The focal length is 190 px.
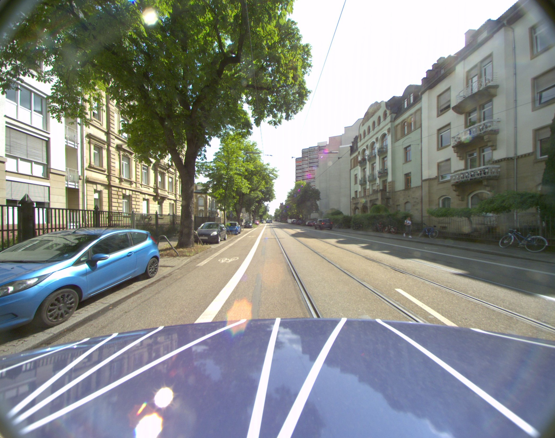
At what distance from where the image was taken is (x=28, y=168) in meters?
11.7

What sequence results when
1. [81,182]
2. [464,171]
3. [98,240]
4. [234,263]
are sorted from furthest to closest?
[464,171], [81,182], [234,263], [98,240]

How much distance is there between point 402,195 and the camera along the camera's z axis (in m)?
25.9

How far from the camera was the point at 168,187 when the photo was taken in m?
27.6

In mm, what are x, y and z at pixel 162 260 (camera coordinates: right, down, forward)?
(-4726, 1607, 7929)

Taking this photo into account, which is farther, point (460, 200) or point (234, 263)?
point (460, 200)

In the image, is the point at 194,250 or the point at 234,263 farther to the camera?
the point at 194,250

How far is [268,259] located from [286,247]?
3.44 m

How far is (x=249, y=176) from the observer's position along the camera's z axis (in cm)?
2503

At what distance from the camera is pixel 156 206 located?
24641 mm

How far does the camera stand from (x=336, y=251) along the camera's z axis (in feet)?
32.5

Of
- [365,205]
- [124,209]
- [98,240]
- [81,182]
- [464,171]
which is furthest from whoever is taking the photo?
[365,205]

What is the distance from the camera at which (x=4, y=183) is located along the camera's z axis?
10438 mm

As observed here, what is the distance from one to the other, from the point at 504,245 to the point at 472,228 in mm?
9038

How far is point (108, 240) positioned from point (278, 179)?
73.8 feet

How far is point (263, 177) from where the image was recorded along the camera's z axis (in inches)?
972

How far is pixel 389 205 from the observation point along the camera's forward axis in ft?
89.9

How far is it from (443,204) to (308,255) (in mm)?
20050

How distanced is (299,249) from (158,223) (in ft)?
36.6

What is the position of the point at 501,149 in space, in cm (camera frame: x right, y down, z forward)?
(1670, -536, 1463)

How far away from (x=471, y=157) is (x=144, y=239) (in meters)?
25.0

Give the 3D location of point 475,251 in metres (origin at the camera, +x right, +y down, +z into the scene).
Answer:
(9.53, 1.47, 9.46)

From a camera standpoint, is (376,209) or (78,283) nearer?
(78,283)
